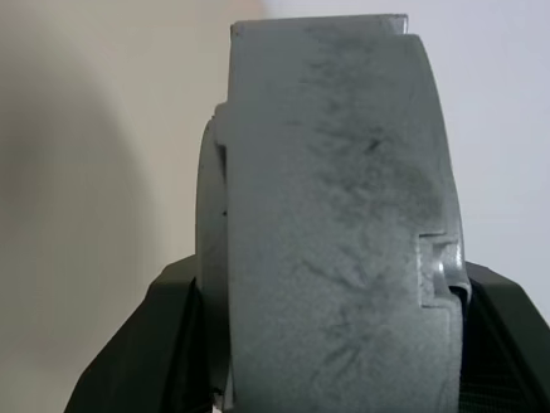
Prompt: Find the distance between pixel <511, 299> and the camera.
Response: It's roughly 0.071 m from the lens.

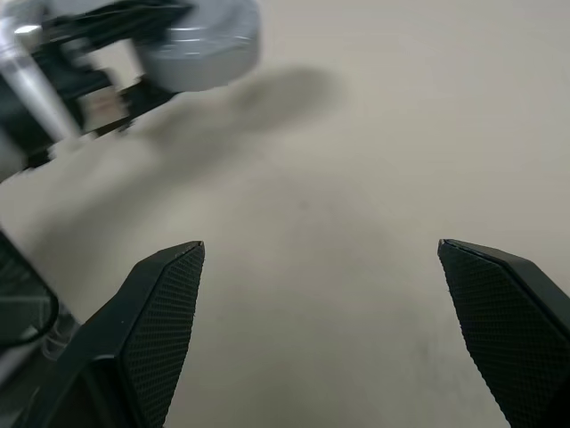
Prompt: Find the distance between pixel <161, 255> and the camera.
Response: It's roughly 0.085 m from the lens.

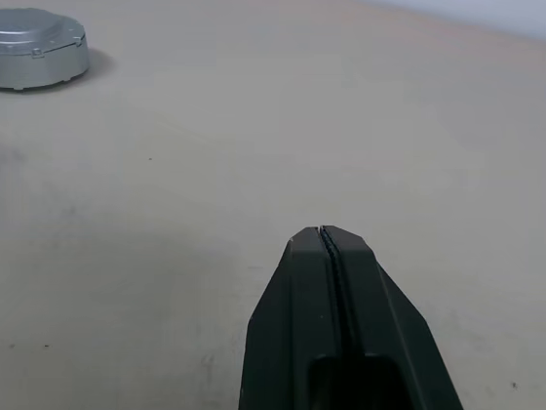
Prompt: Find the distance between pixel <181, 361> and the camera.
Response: It's roughly 0.135 m from the lens.

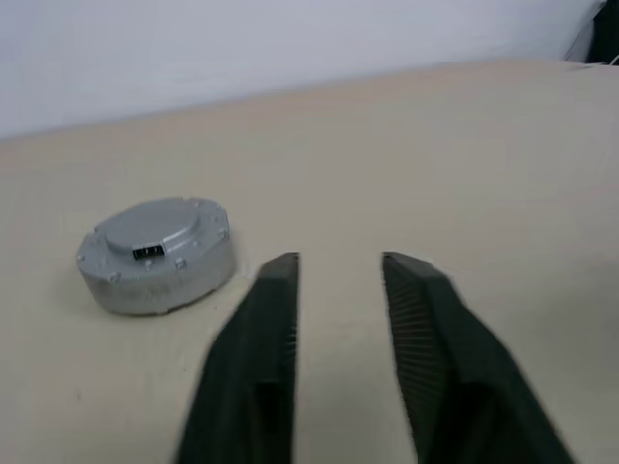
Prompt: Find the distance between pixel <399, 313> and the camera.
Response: It's roughly 0.087 m from the lens.

